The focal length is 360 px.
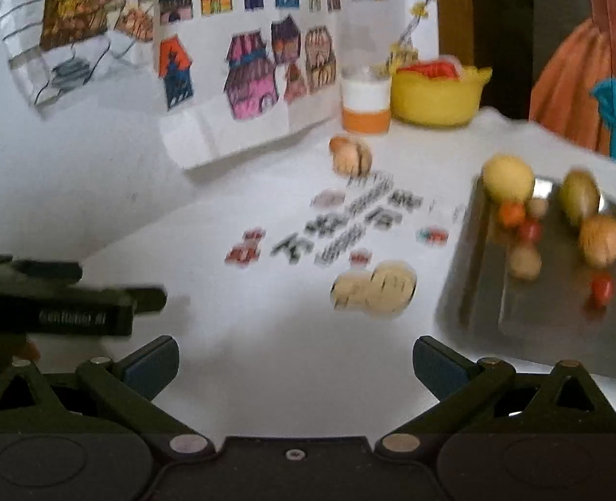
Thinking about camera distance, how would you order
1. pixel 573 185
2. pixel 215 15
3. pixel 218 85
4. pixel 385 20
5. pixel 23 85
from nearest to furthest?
1. pixel 23 85
2. pixel 573 185
3. pixel 215 15
4. pixel 218 85
5. pixel 385 20

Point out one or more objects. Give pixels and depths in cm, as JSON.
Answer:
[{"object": "tray", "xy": [559, 325], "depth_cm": 22.4}]

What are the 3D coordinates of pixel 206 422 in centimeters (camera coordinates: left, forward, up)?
(6.2, 19.9, -10.6)

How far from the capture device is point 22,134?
0.809 ft

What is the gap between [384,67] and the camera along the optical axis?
20.13 inches

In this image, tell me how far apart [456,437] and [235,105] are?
1.439 feet

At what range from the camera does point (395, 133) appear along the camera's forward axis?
569mm

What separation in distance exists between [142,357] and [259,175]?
396 mm

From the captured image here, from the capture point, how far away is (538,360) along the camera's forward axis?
201mm

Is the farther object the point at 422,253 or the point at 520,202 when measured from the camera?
the point at 520,202

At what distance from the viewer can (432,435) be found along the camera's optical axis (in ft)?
0.186

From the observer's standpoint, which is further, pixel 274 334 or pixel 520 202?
pixel 520 202

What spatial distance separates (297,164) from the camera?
1.605ft

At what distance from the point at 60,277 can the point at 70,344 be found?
60 millimetres

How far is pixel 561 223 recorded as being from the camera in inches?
12.90

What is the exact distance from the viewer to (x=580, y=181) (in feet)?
1.006

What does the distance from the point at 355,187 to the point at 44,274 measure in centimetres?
34.1

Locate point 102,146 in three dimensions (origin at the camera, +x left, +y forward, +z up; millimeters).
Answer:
(211, 319, 107)
